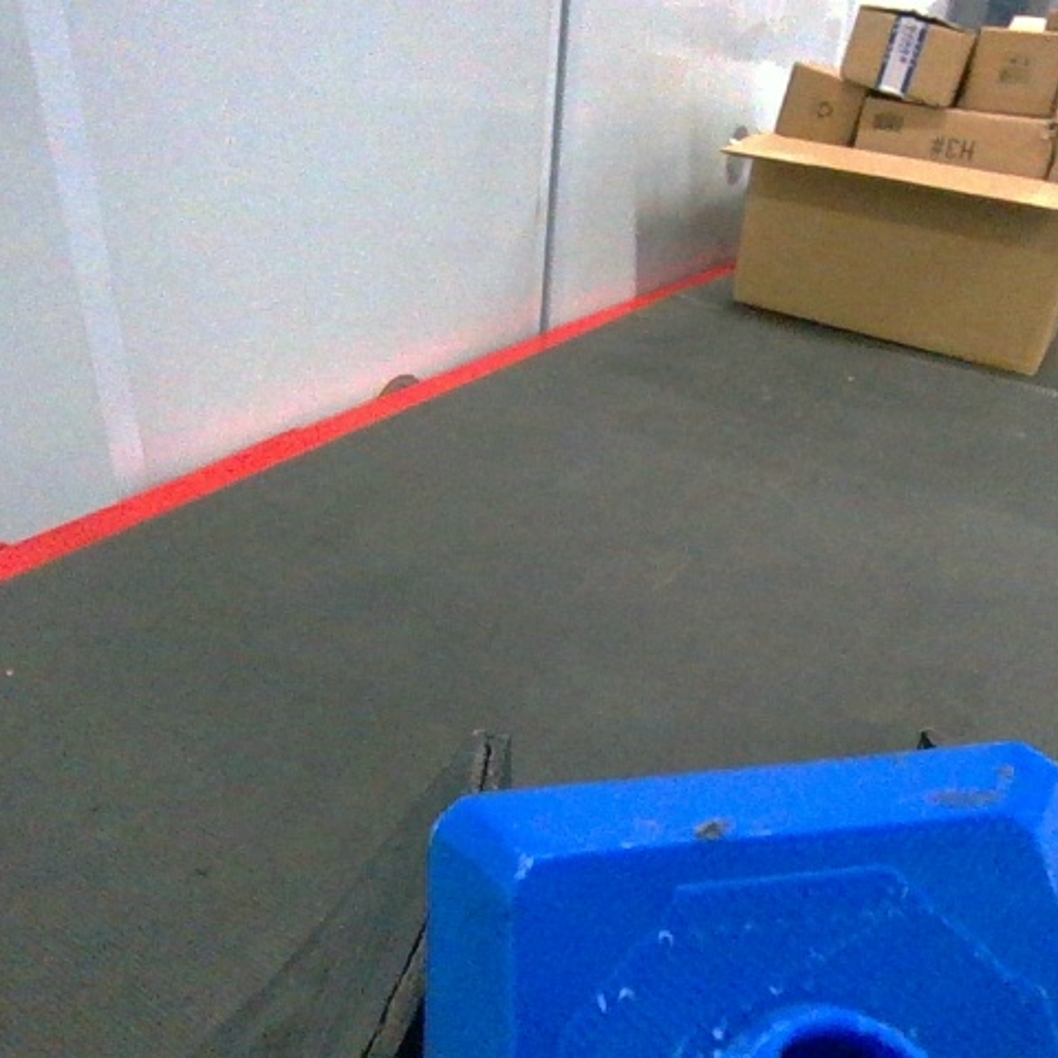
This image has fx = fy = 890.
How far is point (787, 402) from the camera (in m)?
1.039
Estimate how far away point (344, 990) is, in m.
0.063
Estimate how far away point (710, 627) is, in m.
0.617
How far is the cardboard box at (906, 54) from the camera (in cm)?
118.7
